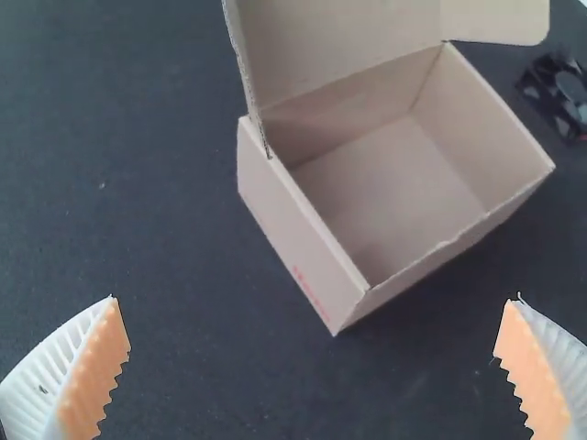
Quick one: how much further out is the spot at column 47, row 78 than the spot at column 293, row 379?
7.2cm

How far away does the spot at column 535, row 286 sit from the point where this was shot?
37.8cm

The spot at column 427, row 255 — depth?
27.4cm

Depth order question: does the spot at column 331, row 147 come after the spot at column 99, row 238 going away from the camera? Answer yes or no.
yes

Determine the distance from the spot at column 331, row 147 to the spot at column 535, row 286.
20.2cm

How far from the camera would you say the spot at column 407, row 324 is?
34.9cm

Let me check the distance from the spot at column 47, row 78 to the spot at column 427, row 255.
37.1cm

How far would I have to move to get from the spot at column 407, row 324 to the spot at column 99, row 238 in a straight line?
23.1cm

